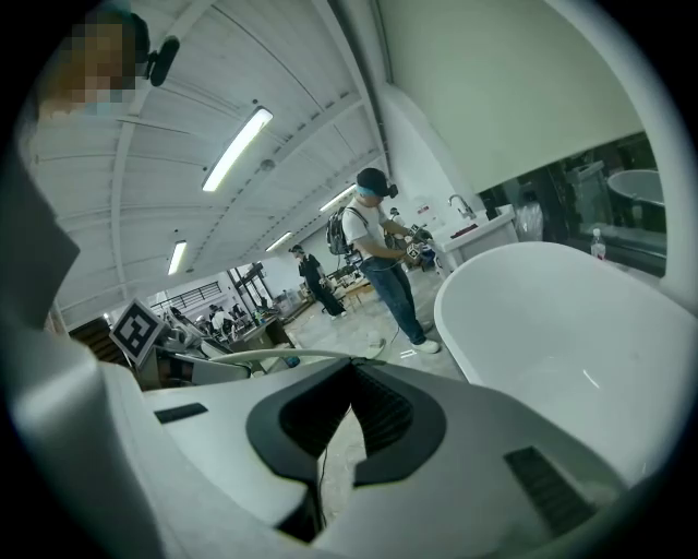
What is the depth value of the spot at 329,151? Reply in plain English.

It's roughly 8.9 ft from the lens.

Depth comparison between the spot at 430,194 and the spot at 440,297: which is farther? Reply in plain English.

Farther: the spot at 430,194

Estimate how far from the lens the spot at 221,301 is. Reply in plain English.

Estimated at 13.7 ft.

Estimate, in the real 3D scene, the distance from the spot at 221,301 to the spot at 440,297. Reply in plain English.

roughly 18.0 ft

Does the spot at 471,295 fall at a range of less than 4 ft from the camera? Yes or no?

yes

